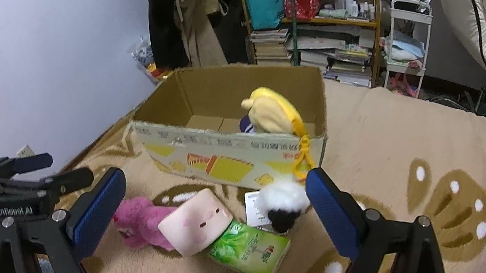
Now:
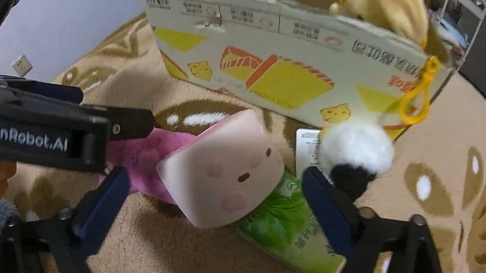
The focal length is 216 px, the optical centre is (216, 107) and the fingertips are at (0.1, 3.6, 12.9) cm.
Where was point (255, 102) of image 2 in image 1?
[216, 181]
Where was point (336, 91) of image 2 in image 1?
[257, 168]
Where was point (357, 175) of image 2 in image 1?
[280, 214]
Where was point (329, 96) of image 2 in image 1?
[254, 171]
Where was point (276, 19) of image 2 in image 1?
[207, 139]
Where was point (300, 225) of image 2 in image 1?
[243, 248]
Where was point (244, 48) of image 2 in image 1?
[197, 153]
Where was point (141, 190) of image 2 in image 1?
[151, 243]
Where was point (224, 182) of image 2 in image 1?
[192, 228]
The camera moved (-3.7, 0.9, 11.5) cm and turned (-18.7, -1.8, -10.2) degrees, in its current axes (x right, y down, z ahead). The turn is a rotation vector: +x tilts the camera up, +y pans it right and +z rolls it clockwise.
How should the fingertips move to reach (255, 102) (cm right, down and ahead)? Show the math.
Same point in image 1: (216, 181)
Lens distortion: small
Without the rotation = (216, 181) rotated by (18.7, 1.8, 10.2) degrees = (216, 108)
Disparity in x = 216 - 255 = -39 px
Pixels from centre = 216 - 216 = 0 px
Depth = (focal length * move right - pixels from centre * move ahead) / disparity = (216 * (-3.7) - 0 * 11.5) / (-39) = (-799.2 - 0) / (-39) = -799.2 / (-39) = 20.5 cm
Right of the camera = (x - centre x) * depth / focal length = (255 - 216) * 20.5 / 216 = 3.7 cm
Down from the camera = (y - centre y) * depth / focal length = (102 - 107) * 20.5 / 216 = -0.5 cm
Offset = (right, down, depth) - fingertips = (3.7, -0.5, 20.5) - (0.1, 3.6, 12.9) = (3.6, -4.1, 7.6) cm
Between the fingers? no
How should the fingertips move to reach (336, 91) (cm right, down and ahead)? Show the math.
Same point in image 1: (257, 168)
Lens distortion: too large to triangulate
Depth by eye ≈ 13.7 cm
Right of the camera ≈ 8.7 cm
Down from the camera ≈ -1.2 cm
Offset = (right, down, depth) - fingertips = (8.7, -1.2, 13.7) - (0.1, 3.6, 12.9) = (8.6, -4.8, 0.8) cm
Between the fingers? no
